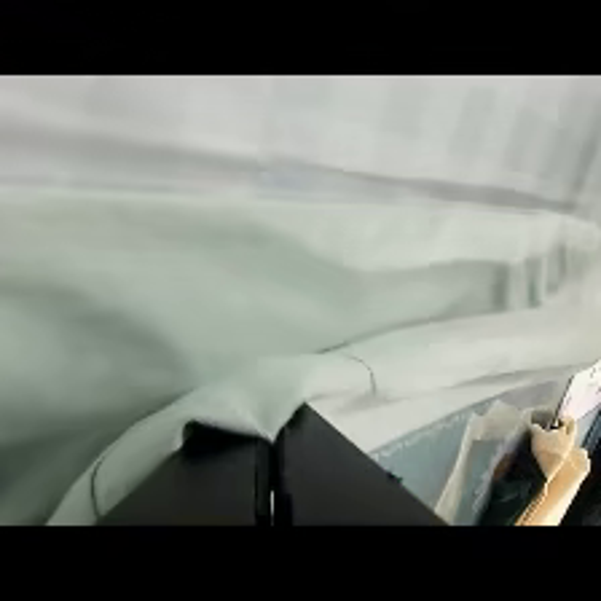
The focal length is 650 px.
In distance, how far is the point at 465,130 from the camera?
374 millimetres

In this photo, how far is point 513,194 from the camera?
0.461m

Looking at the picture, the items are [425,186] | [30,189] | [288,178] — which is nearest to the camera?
[30,189]

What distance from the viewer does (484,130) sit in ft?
1.280

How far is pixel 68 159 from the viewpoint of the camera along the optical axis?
0.655 feet

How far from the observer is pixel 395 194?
0.346 metres

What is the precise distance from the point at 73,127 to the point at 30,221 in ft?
0.104

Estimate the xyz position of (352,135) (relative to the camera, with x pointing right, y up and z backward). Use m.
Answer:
(0.034, 0.082, -0.300)

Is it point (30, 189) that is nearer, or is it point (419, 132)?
point (30, 189)

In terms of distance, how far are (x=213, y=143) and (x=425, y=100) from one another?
5.64 inches

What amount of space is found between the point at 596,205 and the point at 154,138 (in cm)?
52.9

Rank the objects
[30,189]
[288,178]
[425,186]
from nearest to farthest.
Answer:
[30,189], [288,178], [425,186]

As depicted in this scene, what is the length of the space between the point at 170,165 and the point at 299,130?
0.068 metres

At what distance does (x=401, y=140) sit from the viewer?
1.083ft

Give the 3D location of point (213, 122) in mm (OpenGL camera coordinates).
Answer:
(-25, 70, -237)

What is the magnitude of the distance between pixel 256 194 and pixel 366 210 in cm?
8.2

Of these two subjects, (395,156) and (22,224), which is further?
(395,156)

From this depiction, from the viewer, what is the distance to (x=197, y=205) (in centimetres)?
24.5

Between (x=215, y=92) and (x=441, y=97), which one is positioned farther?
(x=441, y=97)

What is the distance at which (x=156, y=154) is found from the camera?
223 millimetres

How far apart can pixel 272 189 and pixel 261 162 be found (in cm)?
1.5

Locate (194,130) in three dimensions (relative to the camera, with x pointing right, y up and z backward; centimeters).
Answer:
(-3.1, 6.5, -23.2)

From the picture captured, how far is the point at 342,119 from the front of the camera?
0.950 feet
